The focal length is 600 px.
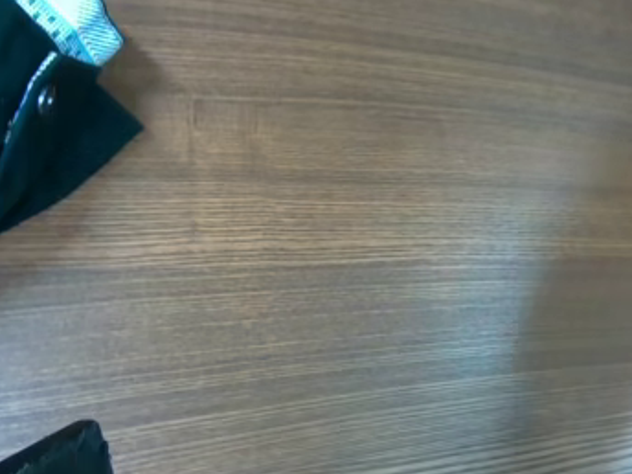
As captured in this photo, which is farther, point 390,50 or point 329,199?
point 390,50

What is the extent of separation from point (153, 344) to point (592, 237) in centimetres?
32.0

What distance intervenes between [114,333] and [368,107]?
210 mm

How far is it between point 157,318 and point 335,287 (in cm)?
10.3

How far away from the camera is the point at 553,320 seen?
16.05 inches

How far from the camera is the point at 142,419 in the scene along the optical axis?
0.322 meters

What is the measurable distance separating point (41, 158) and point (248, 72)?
0.140m

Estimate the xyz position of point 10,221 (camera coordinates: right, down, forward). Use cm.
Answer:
(-14.8, -0.8, 31.6)

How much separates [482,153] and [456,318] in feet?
0.405

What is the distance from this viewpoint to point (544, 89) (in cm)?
45.3

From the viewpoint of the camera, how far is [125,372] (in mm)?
325

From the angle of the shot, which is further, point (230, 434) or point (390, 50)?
point (390, 50)

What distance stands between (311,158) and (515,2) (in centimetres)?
23.0

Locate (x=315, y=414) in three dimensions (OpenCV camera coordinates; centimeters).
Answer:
(0.0, 10.2, 34.7)

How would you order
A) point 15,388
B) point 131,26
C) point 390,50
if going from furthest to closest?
1. point 390,50
2. point 131,26
3. point 15,388

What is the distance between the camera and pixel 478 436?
372mm

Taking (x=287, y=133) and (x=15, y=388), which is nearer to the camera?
(x=15, y=388)

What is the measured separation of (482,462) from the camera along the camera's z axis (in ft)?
1.211

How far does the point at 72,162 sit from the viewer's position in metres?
0.325

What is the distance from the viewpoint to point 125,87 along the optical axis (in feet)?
1.180

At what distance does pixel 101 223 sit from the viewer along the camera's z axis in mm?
339

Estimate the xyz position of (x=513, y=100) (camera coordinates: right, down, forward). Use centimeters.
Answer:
(15.1, -10.5, 44.1)

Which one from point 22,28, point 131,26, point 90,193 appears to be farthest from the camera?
point 131,26
